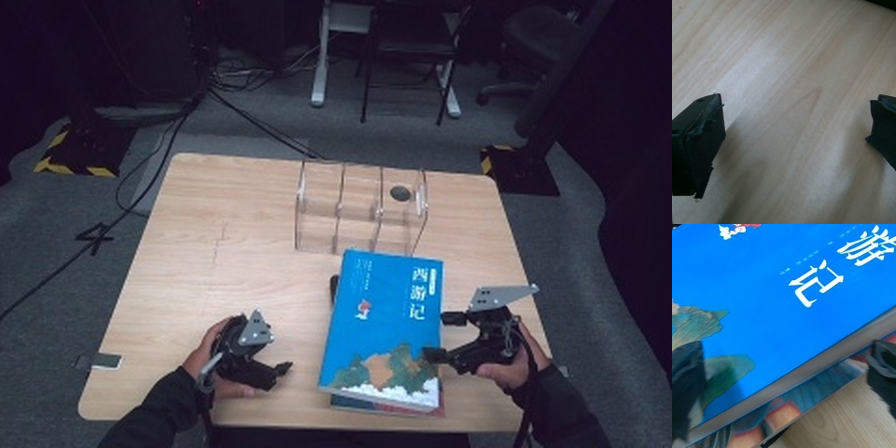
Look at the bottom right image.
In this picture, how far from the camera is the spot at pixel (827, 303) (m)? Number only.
0.101
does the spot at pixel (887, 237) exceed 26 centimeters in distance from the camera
no
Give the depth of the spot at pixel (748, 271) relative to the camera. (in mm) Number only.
129
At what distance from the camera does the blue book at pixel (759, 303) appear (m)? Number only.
0.113
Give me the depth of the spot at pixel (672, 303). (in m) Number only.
0.118
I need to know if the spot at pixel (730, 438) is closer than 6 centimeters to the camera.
no
